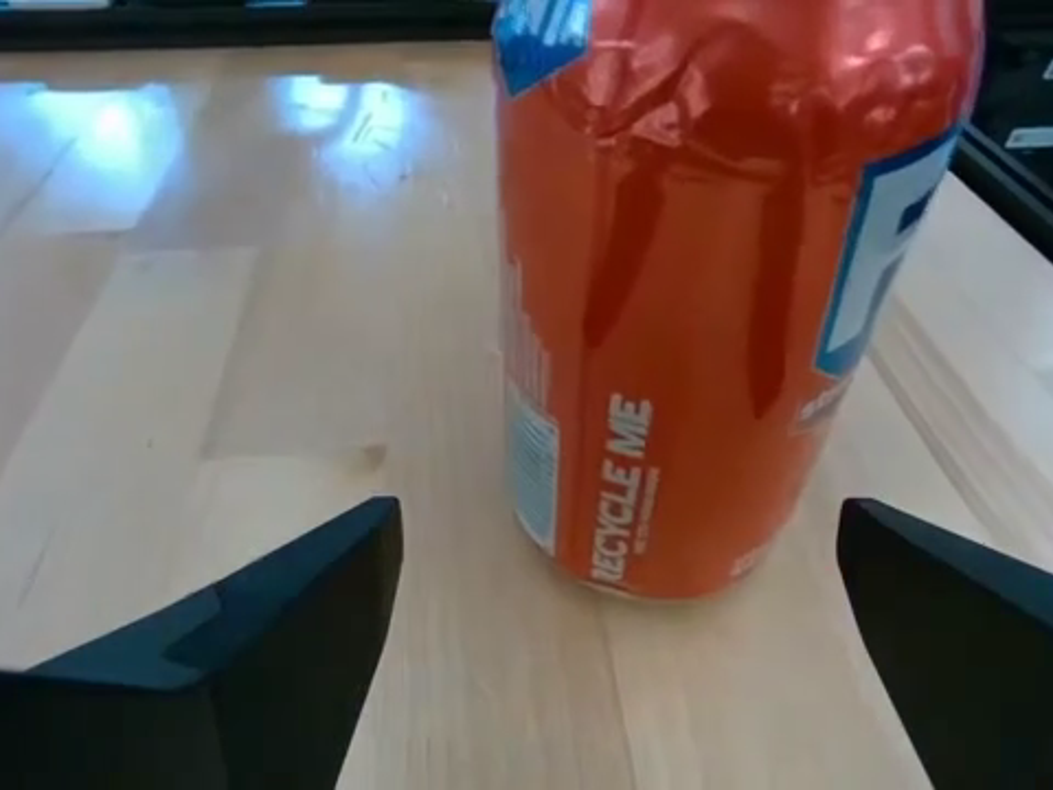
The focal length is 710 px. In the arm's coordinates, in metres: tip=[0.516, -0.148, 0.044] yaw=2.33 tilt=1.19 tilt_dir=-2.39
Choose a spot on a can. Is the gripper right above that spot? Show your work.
Can: at (720, 288)
Going straight down, the gripper lands at: (593, 674)
Error right in the image ~ 0.010 m
Error up in the image ~ 0.009 m
Image right, in the arm's axes = (cos(yaw), sin(yaw)) = (cos(2.33), sin(2.33)) = (-0.688, 0.725)
Image up, in the arm's axes = (-sin(yaw), cos(yaw)) = (-0.725, -0.688)
Move = error right * image right + error up * image up = 0.010 * (-0.688, 0.725) + 0.009 * (-0.725, -0.688) = (-0.013, 0.001) m
New position = tip + move = (0.516, -0.148) + (-0.013, 0.001) = (0.503, -0.147) m
Length of the move = sqrt((-0.013)**2 + 0.001**2) = 0.013 m
Lined up (within 0.02 m)? 0.013 < 0.02, so yes
